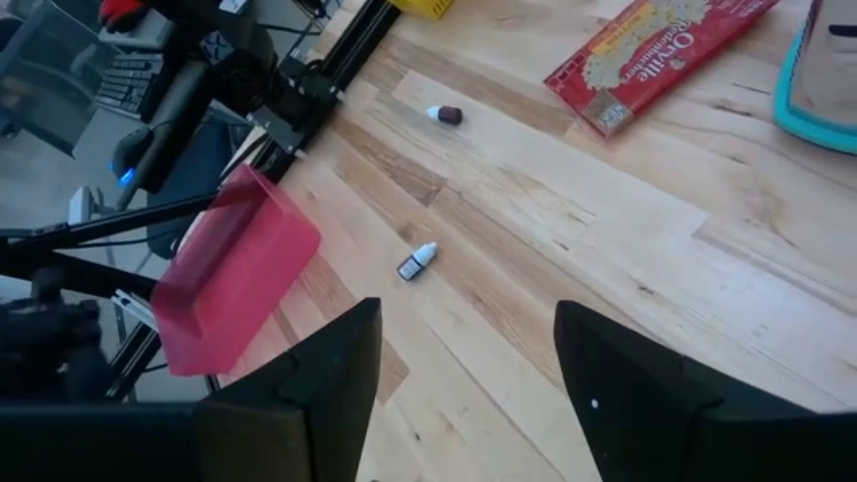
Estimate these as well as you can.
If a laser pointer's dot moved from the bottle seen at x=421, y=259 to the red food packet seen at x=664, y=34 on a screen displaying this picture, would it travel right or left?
right

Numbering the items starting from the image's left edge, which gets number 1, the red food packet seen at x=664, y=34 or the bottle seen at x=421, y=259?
the bottle

